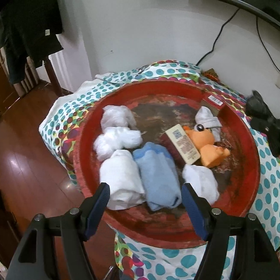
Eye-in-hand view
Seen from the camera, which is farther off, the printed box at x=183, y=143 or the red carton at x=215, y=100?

The red carton.

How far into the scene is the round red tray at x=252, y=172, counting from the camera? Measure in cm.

About 16.1 cm.

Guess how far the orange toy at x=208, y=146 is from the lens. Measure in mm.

About 178 mm.

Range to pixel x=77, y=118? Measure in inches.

About 16.2 in.

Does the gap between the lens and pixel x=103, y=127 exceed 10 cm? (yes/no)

Yes.

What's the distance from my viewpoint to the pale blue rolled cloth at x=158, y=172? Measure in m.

About 0.153 m.

